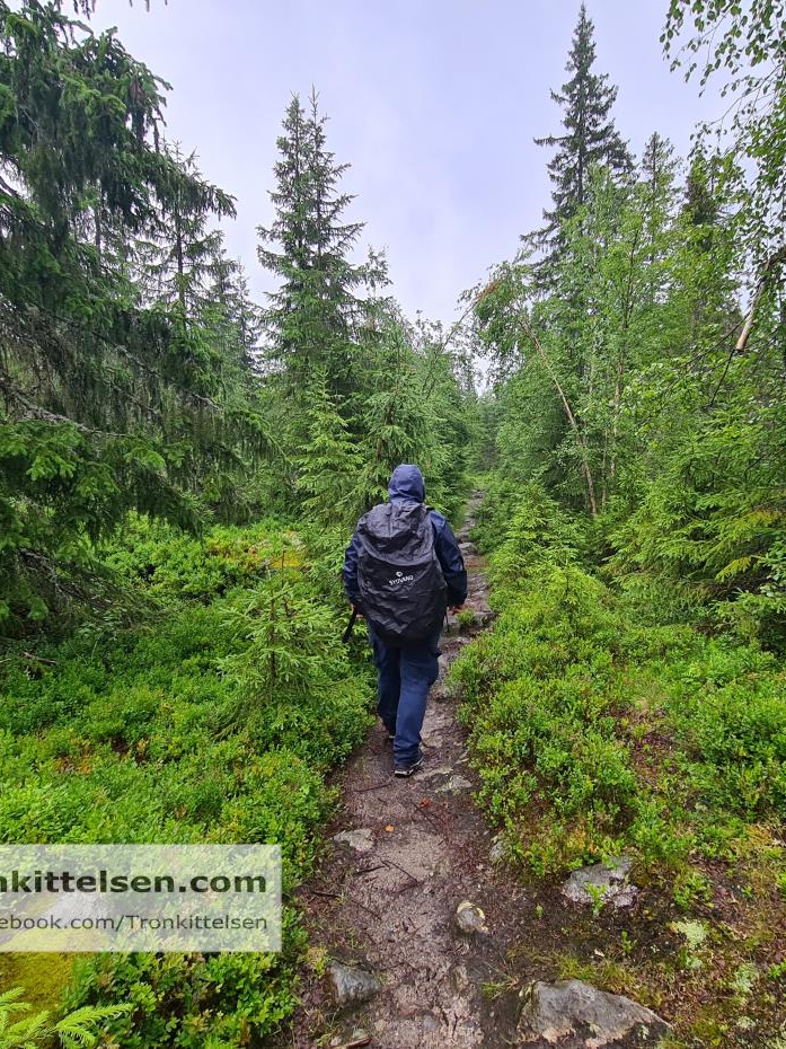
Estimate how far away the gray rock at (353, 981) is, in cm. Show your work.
Endpoints: (328, 983), (380, 983)
Physical span ≈ 31.8 cm
Apparent span = 380 − 328 = 52 px
Focal length ≈ 500 px
Depth = focal length × physical span ÷ apparent span = 500 × 31.8 ÷ 52 = 305.8 cm
